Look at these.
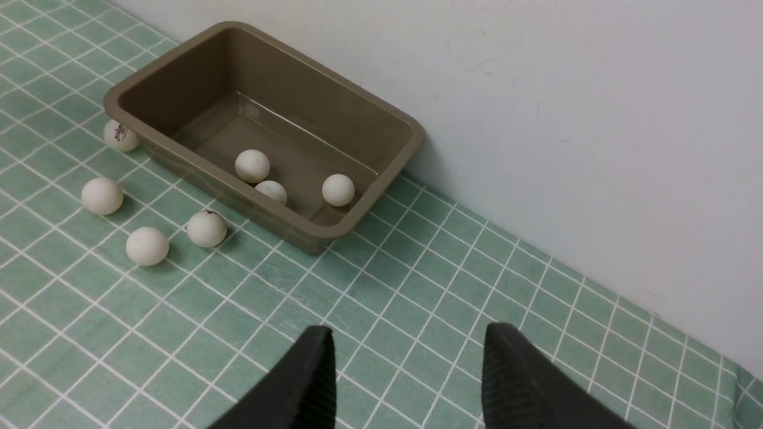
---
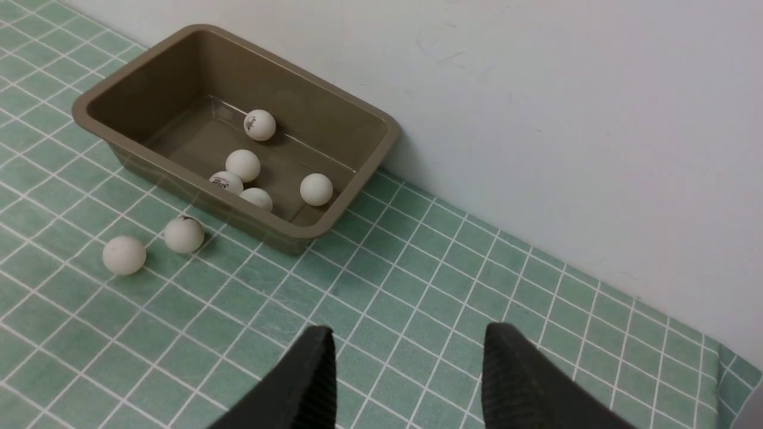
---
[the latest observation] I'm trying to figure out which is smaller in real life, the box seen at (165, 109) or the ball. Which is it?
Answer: the ball
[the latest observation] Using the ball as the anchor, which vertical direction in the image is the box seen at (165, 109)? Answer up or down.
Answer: up
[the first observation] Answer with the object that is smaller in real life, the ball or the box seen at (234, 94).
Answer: the ball
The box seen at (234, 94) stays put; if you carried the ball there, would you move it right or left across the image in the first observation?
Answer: right
